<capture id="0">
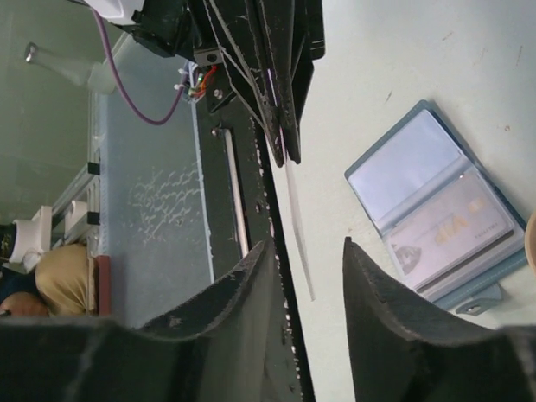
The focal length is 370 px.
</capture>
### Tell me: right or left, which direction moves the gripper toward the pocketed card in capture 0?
right

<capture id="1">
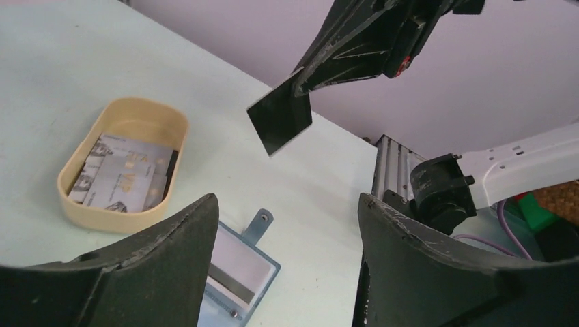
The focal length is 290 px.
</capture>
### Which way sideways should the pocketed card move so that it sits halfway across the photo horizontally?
right

